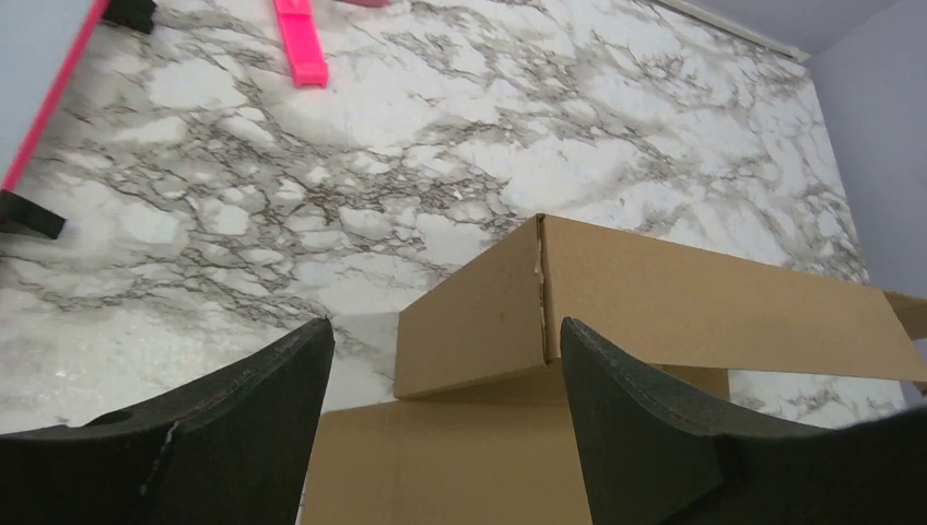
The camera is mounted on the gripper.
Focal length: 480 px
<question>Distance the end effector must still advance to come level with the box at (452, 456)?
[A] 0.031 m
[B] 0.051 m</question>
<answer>[A] 0.031 m</answer>
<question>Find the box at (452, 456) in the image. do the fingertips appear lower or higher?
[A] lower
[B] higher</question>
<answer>[B] higher</answer>
